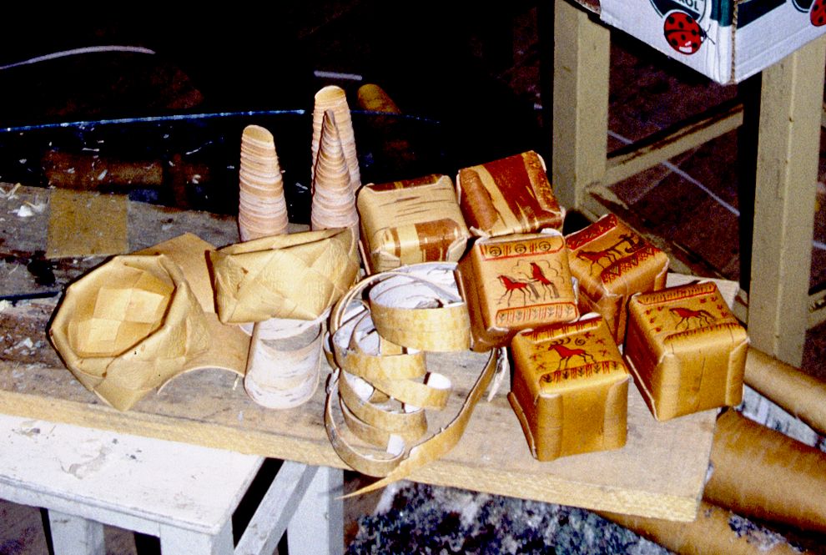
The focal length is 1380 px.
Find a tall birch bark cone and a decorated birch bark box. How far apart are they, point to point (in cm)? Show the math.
Tall birch bark cone: at (332, 182), depth ≈ 135.1 cm
Decorated birch bark box: at (570, 388), depth ≈ 121.0 cm
Gap in the image plane ≈ 28.8 cm
Depth gap = 135.1 - 121.0 = 14.1 cm
Distance = √(gap in the image plane² + depth gap²) = √(28.8² + 14.1²) = 32.1 cm
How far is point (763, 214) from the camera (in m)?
1.618
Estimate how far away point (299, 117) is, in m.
1.740
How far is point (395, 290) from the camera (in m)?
1.310
